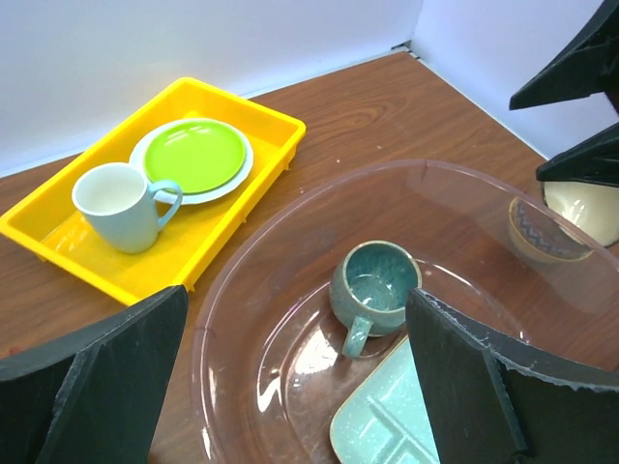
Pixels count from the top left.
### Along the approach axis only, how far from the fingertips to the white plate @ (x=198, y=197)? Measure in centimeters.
~31.2 cm

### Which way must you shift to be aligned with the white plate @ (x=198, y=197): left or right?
left

